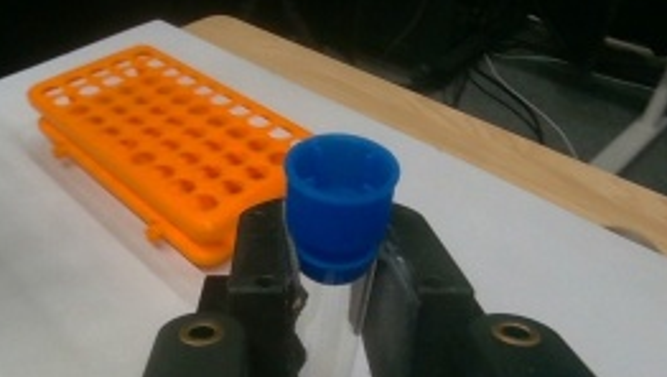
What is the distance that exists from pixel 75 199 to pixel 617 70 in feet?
6.495

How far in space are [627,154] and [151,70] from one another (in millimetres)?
1426

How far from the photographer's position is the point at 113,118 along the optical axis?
1.342 ft

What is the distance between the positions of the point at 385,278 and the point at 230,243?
0.276 m

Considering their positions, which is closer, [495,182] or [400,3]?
[495,182]

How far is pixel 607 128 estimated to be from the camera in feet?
5.654

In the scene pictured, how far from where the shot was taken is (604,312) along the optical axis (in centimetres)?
35.3

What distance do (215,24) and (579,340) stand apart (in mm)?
560

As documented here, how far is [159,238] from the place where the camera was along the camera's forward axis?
0.363 metres

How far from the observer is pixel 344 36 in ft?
5.732

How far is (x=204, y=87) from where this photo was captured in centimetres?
45.7

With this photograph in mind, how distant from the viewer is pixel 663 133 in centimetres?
170.0

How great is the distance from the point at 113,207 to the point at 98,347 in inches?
5.00

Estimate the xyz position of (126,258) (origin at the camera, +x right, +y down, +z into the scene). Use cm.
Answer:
(-14.2, 4.8, 36.3)

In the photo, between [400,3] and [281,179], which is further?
[400,3]

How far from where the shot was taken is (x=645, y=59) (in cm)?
204.8

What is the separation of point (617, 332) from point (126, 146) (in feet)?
1.112

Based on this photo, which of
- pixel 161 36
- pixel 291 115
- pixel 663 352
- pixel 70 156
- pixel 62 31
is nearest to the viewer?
pixel 663 352

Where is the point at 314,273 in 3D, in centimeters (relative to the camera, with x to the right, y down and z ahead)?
(-0.3, 1.2, 8.0)

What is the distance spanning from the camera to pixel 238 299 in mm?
73

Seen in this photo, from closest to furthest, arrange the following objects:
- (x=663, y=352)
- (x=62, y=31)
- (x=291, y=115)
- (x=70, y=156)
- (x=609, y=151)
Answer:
(x=663, y=352) → (x=70, y=156) → (x=291, y=115) → (x=62, y=31) → (x=609, y=151)

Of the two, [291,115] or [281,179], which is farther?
[291,115]

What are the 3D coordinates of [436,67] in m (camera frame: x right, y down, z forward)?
(0.310, -0.370, 1.768)
